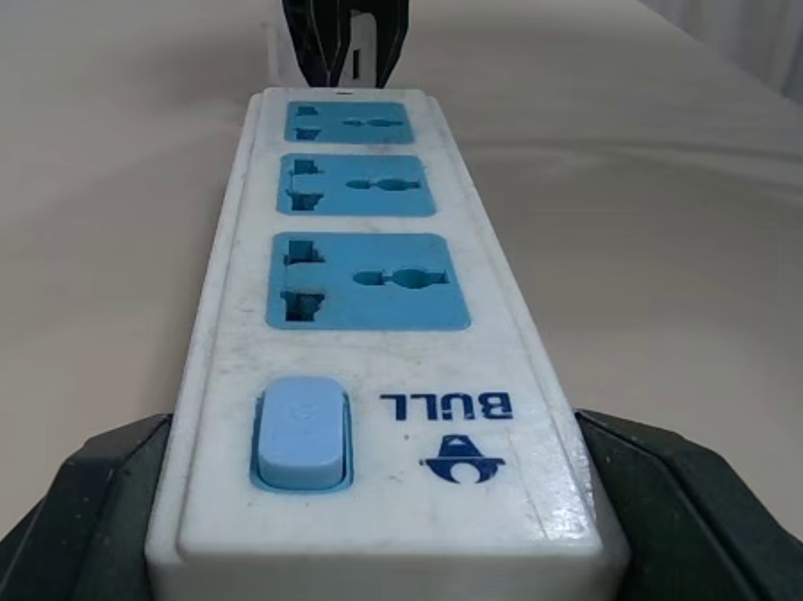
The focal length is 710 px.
What does the small blue rocker switch measure across? -> 13 mm
Estimate the camera's range to the small blue rocker switch. -> 88 mm
